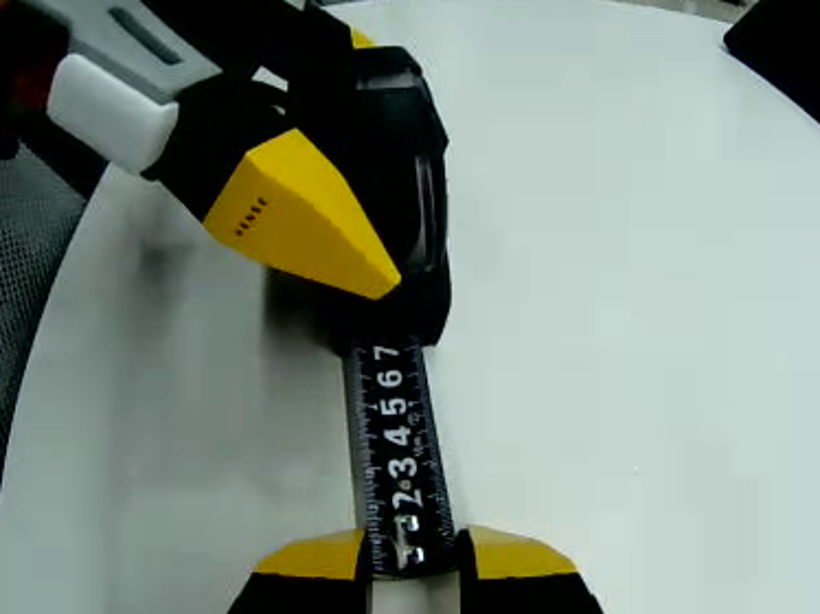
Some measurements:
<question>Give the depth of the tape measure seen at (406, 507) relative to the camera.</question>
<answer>11.5 centimetres.</answer>
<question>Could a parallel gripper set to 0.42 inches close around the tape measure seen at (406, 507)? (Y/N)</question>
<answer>N.</answer>
